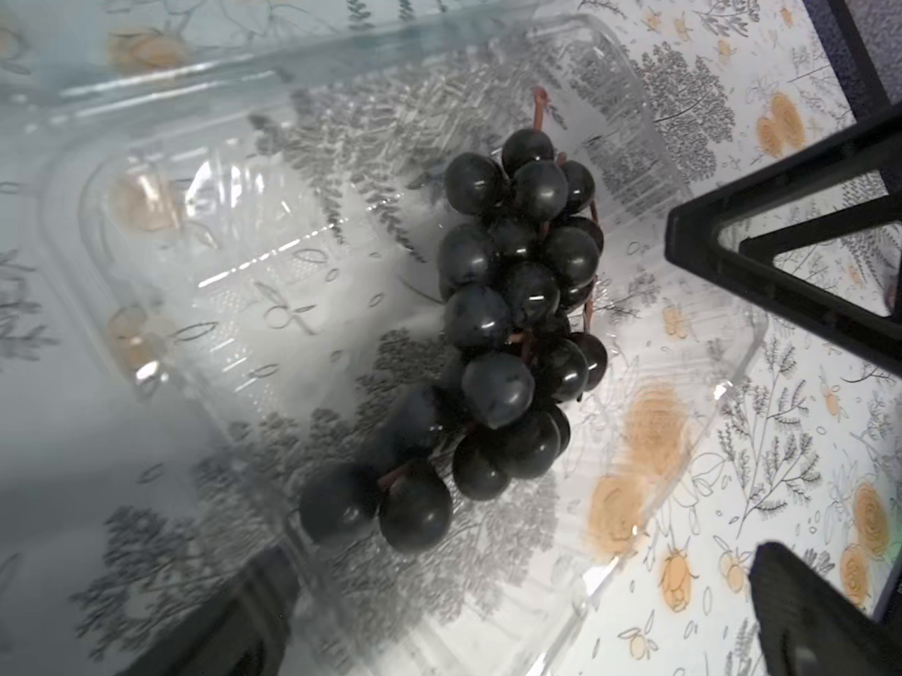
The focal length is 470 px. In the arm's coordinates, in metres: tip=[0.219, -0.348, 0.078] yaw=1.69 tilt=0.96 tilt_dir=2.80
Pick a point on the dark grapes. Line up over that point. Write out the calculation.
Dark grapes: at (521, 317)
Where the gripper would land: (444, 547)
Error right in the image ≈ 0.017 m
Error up in the image ≈ 0.059 m
Image right, in the arm's axes = (cos(yaw), sin(yaw)) = (cos(1.69), sin(1.69)) = (-0.119, 0.993)
Image up, in the arm's axes = (-sin(yaw), cos(yaw)) = (-0.993, -0.119)
Move = error right · image right + error up · image up = 0.017 · (-0.119, 0.993) + 0.059 · (-0.993, -0.119) = (-0.061, 0.010) m
Goal = tip + move = (0.219, -0.348) + (-0.061, 0.010) = (0.158, -0.338) m
Length of the move = √((-0.061)² + 0.010²) = 0.062 m
Already lined up (within 0.02 m)? 0.062 ≥ 0.02, so no
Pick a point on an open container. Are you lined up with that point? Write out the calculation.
Open container: at (143, 289)
Where the gripper would land: (444, 547)
Error right in the image ≈ -0.078 m
Error up in the image ≈ 0.060 m
Image right, in the arm's axes = (cos(yaw), sin(yaw)) = (cos(1.69), sin(1.69)) = (-0.119, 0.993)
Image up, in the arm's axes = (-sin(yaw), cos(yaw)) = (-0.993, -0.119)
Move = error right · image right + error up · image up = -0.078 · (-0.119, 0.993) + 0.060 · (-0.993, -0.119) = (-0.050, -0.085) m
Goal = tip + move = (0.219, -0.348) + (-0.050, -0.085) = (0.169, -0.433) m
Length of the move = √((-0.050)² + (-0.085)²) = 0.099 m
Lined up (within 0.02 m)? 0.099 ≥ 0.02, so no
